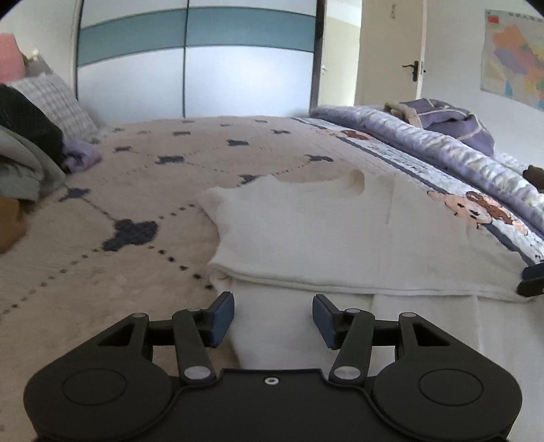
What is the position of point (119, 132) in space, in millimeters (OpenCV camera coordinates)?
(-614, -424, 820)

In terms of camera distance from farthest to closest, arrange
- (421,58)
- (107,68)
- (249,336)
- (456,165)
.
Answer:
1. (421,58)
2. (107,68)
3. (456,165)
4. (249,336)

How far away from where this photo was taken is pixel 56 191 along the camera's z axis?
337mm

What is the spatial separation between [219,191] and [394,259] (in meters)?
0.20

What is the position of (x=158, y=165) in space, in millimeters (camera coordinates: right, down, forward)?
(-222, -142, 443)

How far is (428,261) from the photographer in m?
0.21

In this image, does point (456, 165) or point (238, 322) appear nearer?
point (238, 322)

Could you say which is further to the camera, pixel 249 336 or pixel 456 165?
pixel 456 165

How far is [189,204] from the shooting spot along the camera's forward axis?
299mm

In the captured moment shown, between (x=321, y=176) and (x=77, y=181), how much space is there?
0.46 metres

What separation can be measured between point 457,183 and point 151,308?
0.64 meters

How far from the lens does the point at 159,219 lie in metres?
0.26

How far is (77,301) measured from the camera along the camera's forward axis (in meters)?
0.15

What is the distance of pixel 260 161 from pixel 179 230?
287 millimetres

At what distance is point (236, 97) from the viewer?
1497mm

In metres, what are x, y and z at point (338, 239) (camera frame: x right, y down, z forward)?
(0.060, 0.001, 0.233)

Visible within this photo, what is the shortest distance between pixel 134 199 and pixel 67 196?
0.528ft

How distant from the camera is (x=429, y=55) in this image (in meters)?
1.33

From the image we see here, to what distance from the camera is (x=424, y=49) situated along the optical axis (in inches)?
52.20

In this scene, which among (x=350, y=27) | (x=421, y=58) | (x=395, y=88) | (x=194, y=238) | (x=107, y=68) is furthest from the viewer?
(x=350, y=27)

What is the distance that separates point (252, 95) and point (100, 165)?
4.429ft

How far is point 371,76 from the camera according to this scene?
2036 millimetres

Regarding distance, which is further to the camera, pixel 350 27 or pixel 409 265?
pixel 350 27
